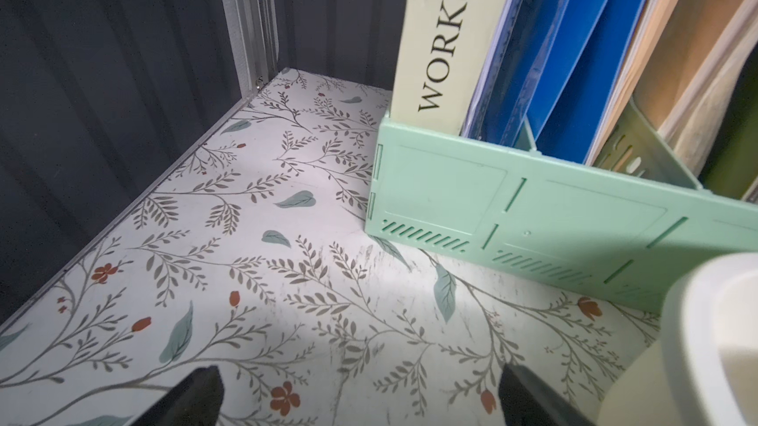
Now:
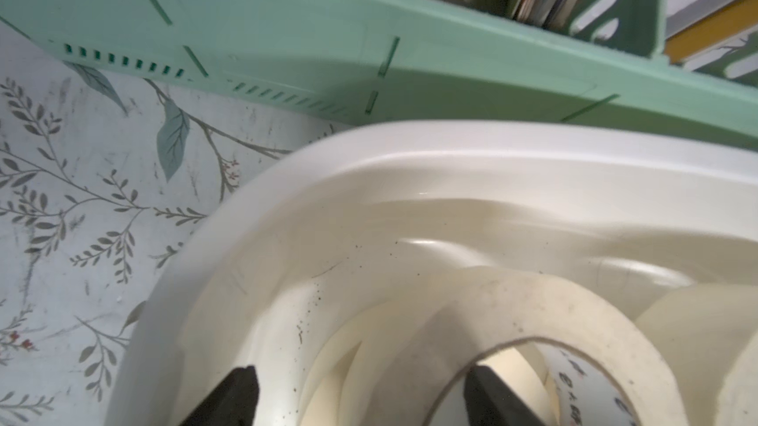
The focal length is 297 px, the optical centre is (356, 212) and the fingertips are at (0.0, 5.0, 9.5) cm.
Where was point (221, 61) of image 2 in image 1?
[512, 235]
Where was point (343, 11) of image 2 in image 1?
[653, 201]
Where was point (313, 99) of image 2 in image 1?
[564, 268]
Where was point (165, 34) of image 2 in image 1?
[491, 215]
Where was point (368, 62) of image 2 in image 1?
[645, 236]
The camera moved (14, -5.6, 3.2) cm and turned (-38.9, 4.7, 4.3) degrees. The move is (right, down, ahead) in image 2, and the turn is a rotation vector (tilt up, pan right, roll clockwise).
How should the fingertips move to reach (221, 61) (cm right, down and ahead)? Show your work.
In image 1: (512, 235)
Lens distortion: small
Without the rotation = (512, 235) rotated by (38.9, -4.7, -4.3) degrees = (504, -2)
Parallax in x = 504 − 221 = 283 px
Pixels from centre = 504 − 356 = 148 px
Depth = (focal length × move right − pixels from centre × move ahead) ÷ parallax = (297 × 14 − 148 × 3.2) ÷ 283 = (4158 − 473.6) ÷ 283 = 3684.4 ÷ 283 = 13.0 cm
Right of the camera ≈ -5.9 cm
Down from the camera ≈ -6.2 cm
From the fingertips = (right, down, depth) − fingertips = (-5.9, -6.2, 13.0) − (0.0, 5.0, 9.5) = (-5.9, -11.2, 3.5) cm
If I closed now, would that point be between the fingertips? no
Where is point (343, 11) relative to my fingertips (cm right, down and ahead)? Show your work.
In image 1: (653, 201)
Lens distortion: small
Without the rotation = (653, 201) rotated by (38.9, -4.7, -4.3) degrees = (686, -65)
Parallax in x = 686 − 343 = 343 px
Pixels from centre = 686 − 356 = 330 px
Depth = (focal length × move right − pixels from centre × move ahead) ÷ parallax = (297 × 14 − 330 × 3.2) ÷ 343 = (4158 − 1056) ÷ 343 = 3102 ÷ 343 = 9.0 cm
Right of the camera ≈ -0.4 cm
Down from the camera ≈ -5.8 cm
From the fingertips = (right, down, depth) − fingertips = (-0.4, -5.8, 9.0) − (0.0, 5.0, 9.5) = (-0.4, -10.8, -0.5) cm
If I closed now, would that point be between the fingertips? no
